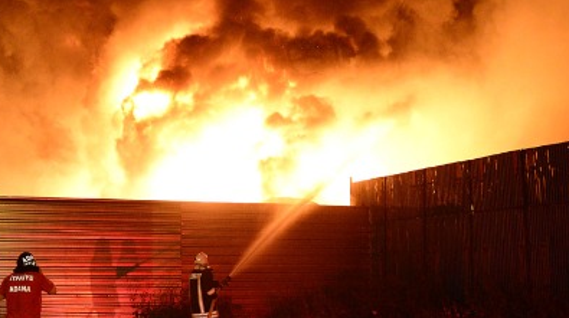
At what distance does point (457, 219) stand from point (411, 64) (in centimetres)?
1112

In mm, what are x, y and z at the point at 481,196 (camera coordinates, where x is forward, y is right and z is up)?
(17948, 3582, -680)

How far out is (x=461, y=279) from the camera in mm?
18320

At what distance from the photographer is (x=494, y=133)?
1089 inches

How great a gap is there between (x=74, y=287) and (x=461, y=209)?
24.4 ft

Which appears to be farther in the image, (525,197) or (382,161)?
(382,161)

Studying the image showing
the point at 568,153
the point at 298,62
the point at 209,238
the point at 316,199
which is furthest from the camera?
the point at 298,62

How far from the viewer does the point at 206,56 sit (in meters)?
29.7

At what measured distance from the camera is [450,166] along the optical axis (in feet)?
62.2

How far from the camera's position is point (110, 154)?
98.9 ft

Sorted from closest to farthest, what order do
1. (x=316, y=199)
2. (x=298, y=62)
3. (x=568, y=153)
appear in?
1. (x=568, y=153)
2. (x=316, y=199)
3. (x=298, y=62)

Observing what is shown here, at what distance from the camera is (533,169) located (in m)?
16.8

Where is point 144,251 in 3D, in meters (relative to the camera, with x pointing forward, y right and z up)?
(18.90, -2.72, -1.79)

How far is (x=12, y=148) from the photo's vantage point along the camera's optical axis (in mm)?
31976

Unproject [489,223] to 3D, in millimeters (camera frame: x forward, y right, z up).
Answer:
(17736, 3667, -1163)

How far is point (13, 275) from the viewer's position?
402 inches

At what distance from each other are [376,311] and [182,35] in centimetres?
1524

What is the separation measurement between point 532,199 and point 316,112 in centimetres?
1129

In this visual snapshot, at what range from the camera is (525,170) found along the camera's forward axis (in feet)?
55.9

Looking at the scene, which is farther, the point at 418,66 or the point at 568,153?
the point at 418,66

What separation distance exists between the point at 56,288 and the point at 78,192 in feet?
39.0

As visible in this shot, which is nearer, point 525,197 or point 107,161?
point 525,197

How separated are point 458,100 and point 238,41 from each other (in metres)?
6.96
